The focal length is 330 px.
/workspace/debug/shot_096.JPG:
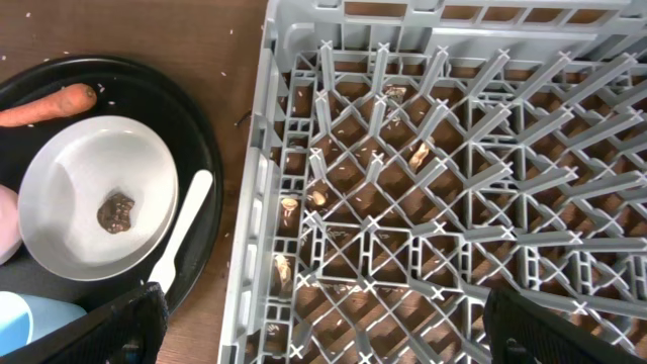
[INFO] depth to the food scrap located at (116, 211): 14.2 inches
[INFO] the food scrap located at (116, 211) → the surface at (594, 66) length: 21.9 inches
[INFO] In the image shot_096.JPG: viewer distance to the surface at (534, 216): 13.5 inches
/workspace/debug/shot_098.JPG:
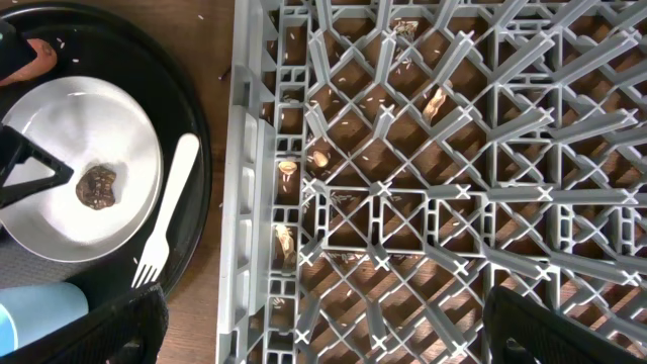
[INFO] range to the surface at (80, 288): 13.2 inches
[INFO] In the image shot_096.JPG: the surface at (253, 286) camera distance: 11.5 inches
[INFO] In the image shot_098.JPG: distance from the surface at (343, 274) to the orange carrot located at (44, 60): 14.6 inches
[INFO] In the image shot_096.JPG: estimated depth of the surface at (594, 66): 14.3 inches
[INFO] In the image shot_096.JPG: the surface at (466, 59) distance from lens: 14.9 inches
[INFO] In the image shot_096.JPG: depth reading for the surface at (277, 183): 13.8 inches
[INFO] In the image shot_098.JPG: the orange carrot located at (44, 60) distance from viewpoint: 13.1 inches
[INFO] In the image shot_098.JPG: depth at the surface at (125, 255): 13.1 inches
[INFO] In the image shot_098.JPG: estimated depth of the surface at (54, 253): 12.8 inches
